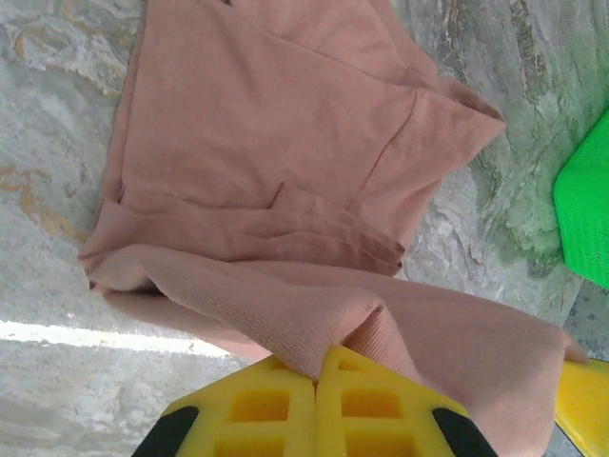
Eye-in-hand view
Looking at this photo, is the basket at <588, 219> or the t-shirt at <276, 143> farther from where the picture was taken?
The basket.
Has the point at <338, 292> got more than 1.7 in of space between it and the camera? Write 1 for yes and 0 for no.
1
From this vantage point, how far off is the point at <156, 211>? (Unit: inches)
8.1 in.
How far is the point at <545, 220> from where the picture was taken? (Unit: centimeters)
50.2 cm.
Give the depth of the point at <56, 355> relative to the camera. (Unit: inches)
8.1 in.
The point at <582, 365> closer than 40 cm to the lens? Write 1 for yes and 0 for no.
1
